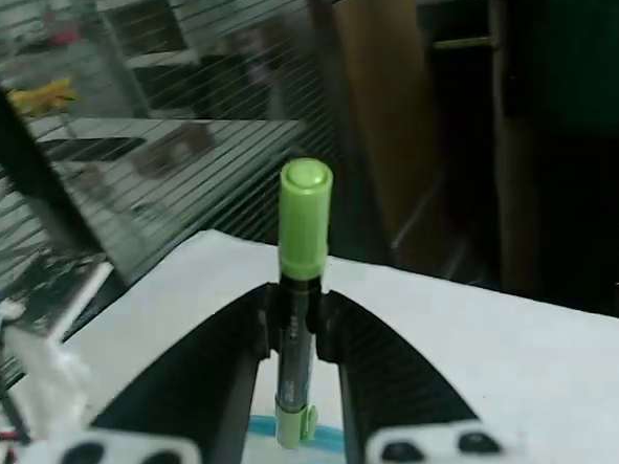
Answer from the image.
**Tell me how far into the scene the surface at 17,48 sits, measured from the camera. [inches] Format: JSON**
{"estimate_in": 24.8}

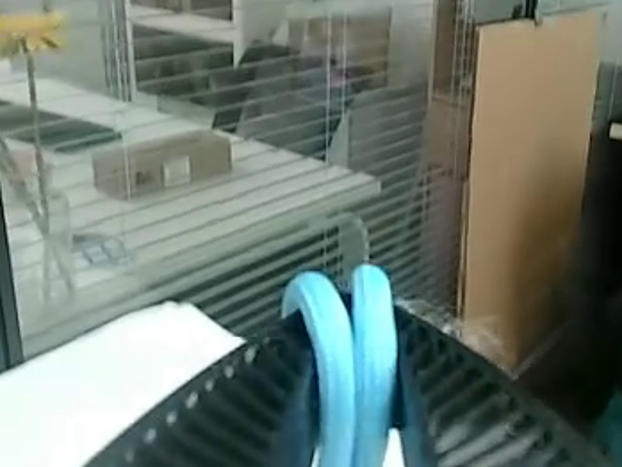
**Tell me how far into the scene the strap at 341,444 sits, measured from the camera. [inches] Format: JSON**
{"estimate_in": 4.7}

